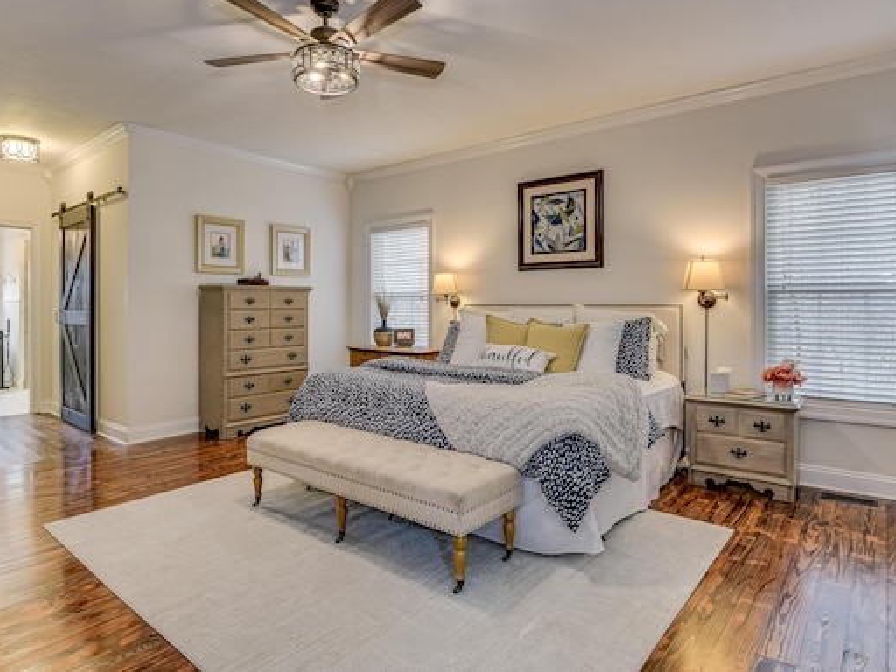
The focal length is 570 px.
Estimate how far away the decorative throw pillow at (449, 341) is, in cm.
481.6
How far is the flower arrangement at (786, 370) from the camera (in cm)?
361.9
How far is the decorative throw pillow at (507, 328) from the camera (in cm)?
446.5
